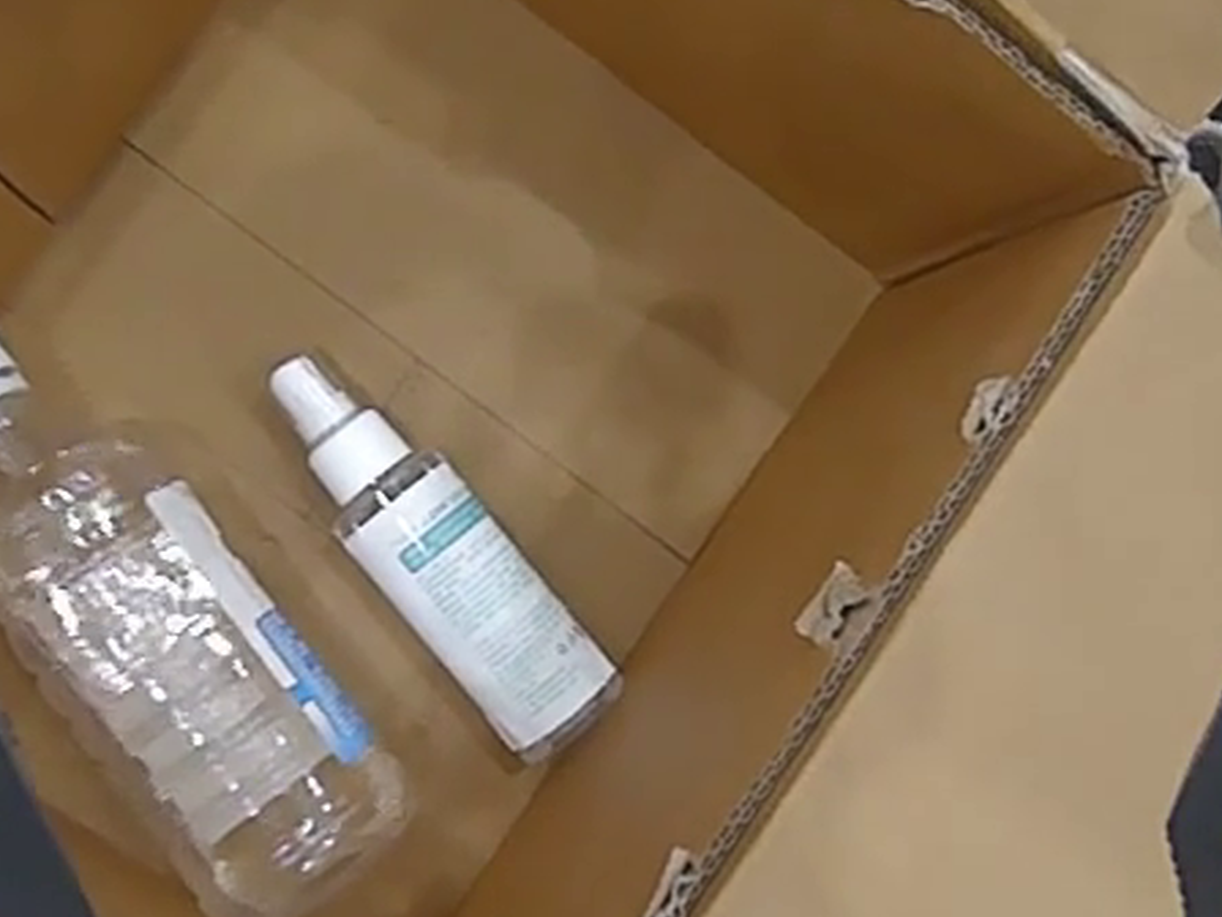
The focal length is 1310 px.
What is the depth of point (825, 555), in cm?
32.6
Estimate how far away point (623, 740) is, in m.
0.377
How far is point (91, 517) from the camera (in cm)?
35.2
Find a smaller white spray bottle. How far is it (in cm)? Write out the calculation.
Location: (454, 601)
Edges: (283, 365), (577, 726)
Size in pixels = √((577 - 283)² + (726 - 365)²) = 466 px
Actual size ≈ 13.9 cm
Distance from the camera = focal length · actual size / size in pixels = 1310 · 13.9 / 466 = 39.1 cm
